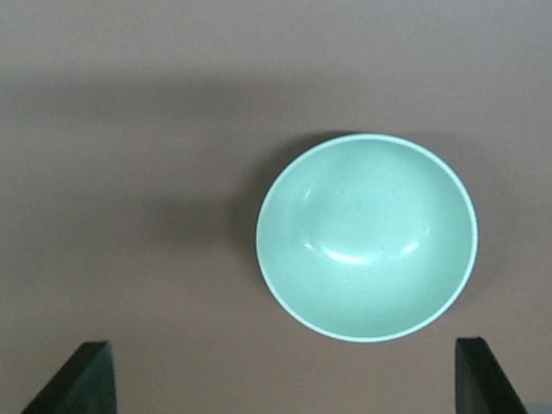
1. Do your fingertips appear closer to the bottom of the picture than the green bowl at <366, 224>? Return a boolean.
True
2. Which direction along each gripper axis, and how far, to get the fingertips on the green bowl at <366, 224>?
Right 4.2cm / down 2.7cm / forward 23.0cm
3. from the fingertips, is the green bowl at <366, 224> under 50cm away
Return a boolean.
True
